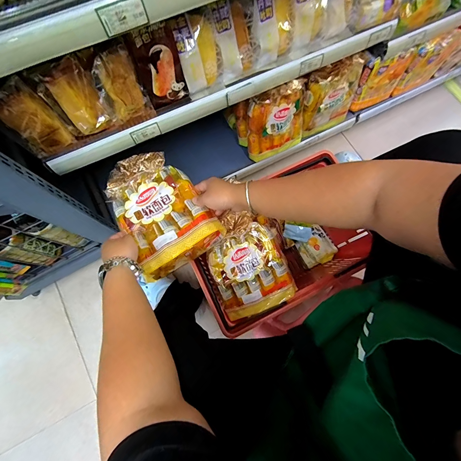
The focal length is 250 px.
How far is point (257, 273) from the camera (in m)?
0.58
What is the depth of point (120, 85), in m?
0.45
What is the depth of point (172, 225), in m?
0.50
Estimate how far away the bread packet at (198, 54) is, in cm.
49.9
